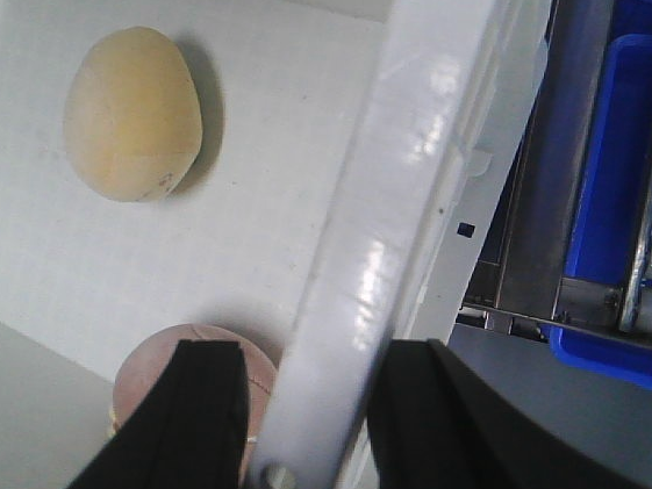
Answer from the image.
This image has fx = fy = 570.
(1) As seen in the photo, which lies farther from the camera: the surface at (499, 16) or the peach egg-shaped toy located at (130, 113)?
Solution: The peach egg-shaped toy located at (130, 113), it's more distant.
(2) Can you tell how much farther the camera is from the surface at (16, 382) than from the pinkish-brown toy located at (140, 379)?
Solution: Roughly 2.0 in farther from the camera.
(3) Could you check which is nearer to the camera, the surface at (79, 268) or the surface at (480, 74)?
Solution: I'd say the surface at (480, 74).
